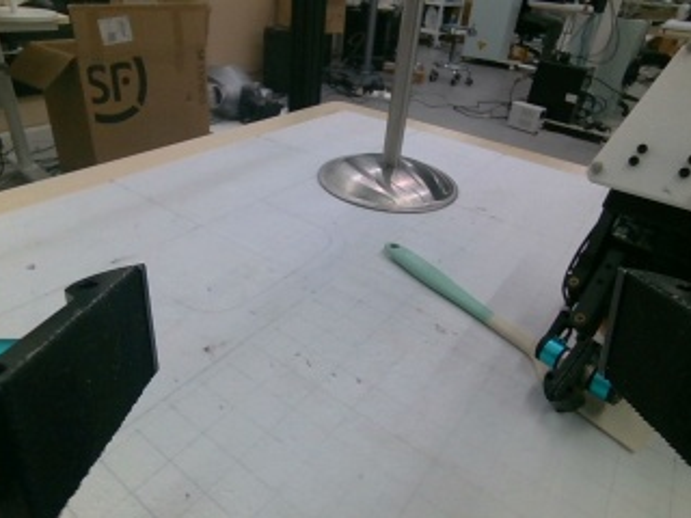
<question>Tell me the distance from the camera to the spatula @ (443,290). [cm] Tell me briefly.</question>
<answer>Roughly 34 cm from the viewpoint.</answer>
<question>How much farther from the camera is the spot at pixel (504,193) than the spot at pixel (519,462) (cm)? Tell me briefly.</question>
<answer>Just about 29 cm.</answer>
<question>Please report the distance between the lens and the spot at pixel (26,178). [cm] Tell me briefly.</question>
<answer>171 cm or so.</answer>
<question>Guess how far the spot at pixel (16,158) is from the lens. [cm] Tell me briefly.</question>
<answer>About 178 cm from the camera.</answer>
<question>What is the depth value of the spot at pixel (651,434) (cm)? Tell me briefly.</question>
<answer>It's 25 cm away.</answer>
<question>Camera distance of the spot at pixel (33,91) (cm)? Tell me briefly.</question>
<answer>Estimated at 213 cm.</answer>
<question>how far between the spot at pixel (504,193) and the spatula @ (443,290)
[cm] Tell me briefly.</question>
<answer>23 cm or so.</answer>
